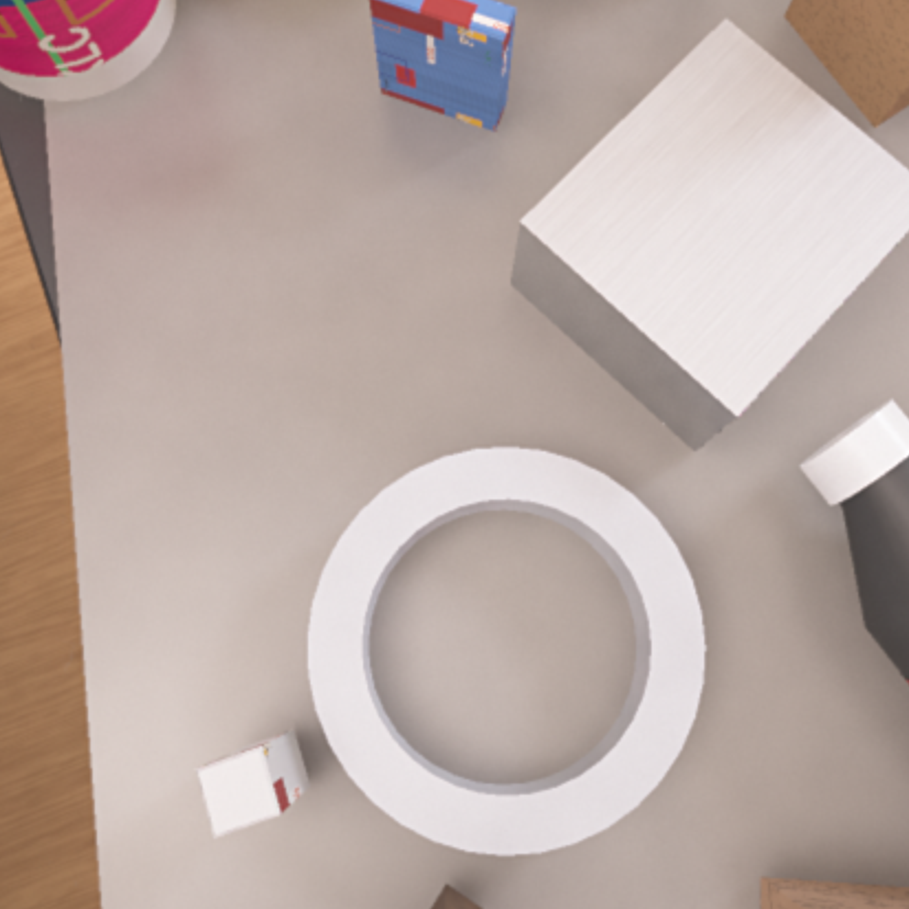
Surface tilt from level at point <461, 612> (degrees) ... 0
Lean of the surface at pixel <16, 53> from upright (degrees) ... 0
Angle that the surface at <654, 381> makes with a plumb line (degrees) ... 0
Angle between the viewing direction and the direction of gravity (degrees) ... 10
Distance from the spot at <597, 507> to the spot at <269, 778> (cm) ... 10.8
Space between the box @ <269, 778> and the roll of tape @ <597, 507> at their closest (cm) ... 1.1
